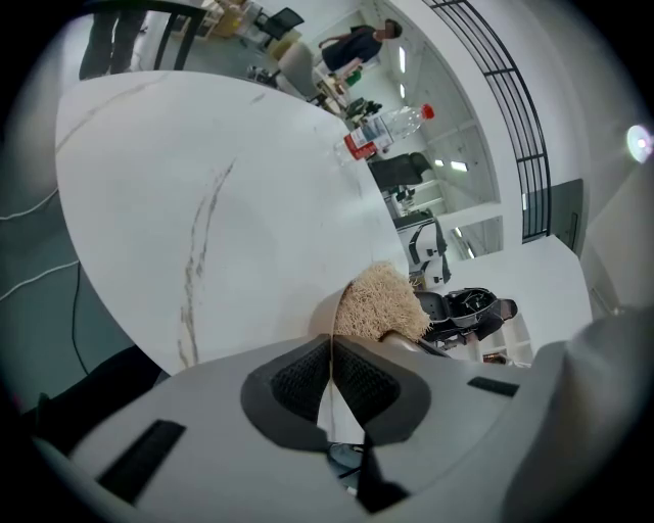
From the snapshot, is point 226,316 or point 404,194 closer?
point 226,316

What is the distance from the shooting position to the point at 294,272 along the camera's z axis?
0.499 ft

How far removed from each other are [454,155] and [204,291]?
5.116 metres

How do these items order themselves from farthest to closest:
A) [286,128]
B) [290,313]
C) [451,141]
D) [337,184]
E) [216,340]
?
[451,141], [337,184], [286,128], [290,313], [216,340]

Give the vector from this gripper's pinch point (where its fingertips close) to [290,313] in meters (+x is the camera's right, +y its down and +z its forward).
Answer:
(-0.043, -0.004, 0.026)

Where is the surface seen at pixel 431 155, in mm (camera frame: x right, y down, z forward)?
(3376, -3415, 3950)

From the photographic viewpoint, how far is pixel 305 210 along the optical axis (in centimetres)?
18.6

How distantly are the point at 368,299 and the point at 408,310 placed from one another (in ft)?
0.115

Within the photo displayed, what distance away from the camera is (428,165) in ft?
4.323

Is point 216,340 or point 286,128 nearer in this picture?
point 216,340

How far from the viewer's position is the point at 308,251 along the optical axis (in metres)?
0.174

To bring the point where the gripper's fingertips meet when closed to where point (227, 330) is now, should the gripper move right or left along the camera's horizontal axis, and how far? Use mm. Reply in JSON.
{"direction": "left", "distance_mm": 77}

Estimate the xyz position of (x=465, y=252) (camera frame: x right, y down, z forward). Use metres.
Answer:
(3.979, -0.191, 3.639)

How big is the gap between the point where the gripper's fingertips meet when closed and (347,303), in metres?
0.021

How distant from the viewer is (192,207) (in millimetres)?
85

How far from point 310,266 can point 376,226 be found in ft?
1.014

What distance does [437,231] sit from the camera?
5.960 ft

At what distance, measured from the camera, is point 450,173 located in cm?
347.2

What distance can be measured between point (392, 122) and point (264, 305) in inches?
14.64

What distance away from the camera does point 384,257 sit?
407 mm

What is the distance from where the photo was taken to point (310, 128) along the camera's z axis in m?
0.252

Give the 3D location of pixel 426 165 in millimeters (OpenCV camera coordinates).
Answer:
(1033, -992, 1327)

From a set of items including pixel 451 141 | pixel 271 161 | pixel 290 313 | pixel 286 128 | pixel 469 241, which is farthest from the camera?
pixel 469 241

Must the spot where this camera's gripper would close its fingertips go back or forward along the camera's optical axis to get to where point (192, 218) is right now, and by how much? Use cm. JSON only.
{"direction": "back", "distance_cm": 2.5}

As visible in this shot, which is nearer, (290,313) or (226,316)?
(226,316)

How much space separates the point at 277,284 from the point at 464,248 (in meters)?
5.419

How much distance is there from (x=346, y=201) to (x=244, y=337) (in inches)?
11.04
